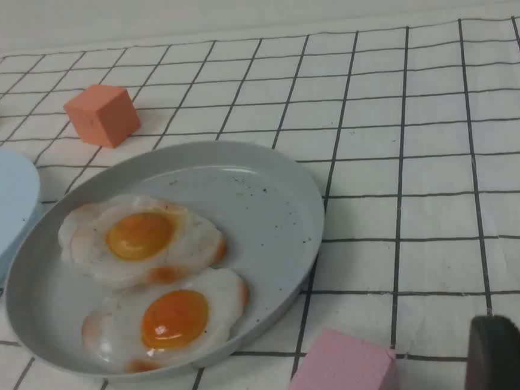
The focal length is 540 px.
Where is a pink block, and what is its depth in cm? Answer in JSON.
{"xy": [343, 380], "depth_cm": 22.1}
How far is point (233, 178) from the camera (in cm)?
37.9
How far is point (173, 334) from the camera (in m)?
0.28
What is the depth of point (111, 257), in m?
0.32
